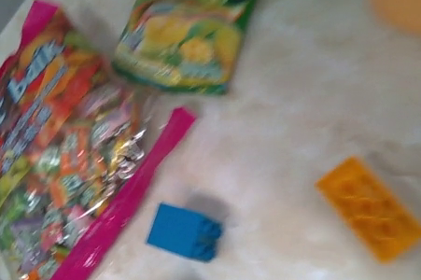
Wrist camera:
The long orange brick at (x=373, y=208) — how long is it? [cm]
A ruler laid along the long orange brick at (x=373, y=208) would read about 6.3 cm.

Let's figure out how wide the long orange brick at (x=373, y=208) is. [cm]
The true width of the long orange brick at (x=373, y=208) is 3.2 cm.

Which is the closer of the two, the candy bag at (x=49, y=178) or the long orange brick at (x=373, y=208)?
Of the candy bag at (x=49, y=178) and the long orange brick at (x=373, y=208), the camera is closer to the long orange brick.

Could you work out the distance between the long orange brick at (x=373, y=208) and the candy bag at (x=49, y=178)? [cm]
In the real scene, the long orange brick at (x=373, y=208) and the candy bag at (x=49, y=178) are separated by 25.1 cm, point to point.

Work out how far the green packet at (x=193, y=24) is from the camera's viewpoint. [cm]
From the lens, the green packet at (x=193, y=24) is about 31.3 cm away.

